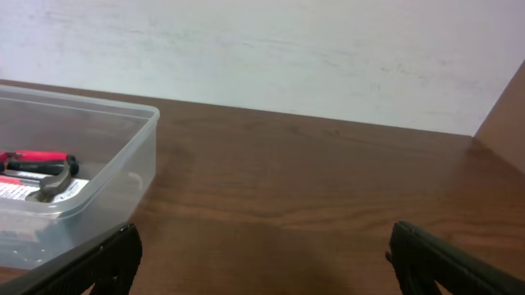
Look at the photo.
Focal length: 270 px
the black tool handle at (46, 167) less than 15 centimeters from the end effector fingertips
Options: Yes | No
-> No
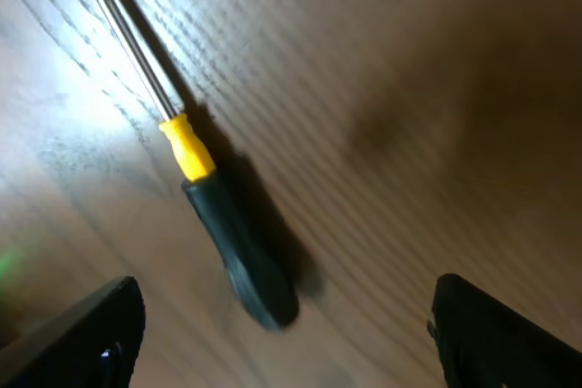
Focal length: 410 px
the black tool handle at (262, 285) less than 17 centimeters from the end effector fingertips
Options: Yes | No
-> Yes
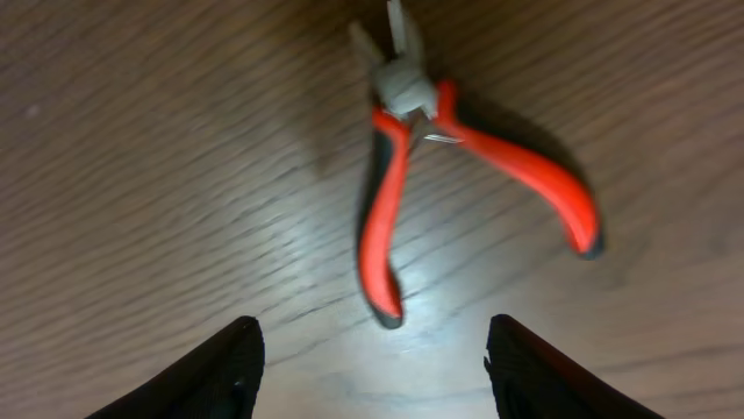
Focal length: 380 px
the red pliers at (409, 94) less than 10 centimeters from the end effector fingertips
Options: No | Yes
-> Yes
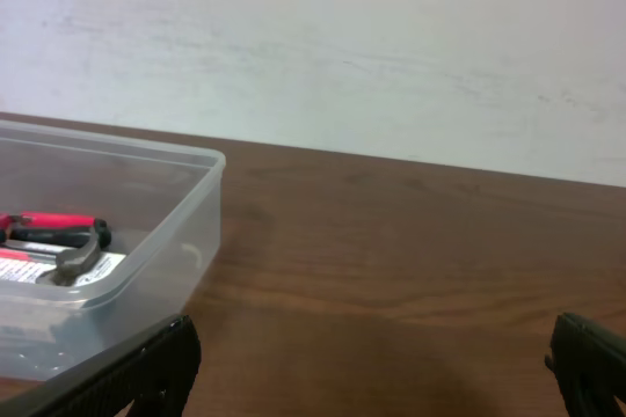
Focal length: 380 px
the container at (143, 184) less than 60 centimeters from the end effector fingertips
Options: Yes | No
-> Yes
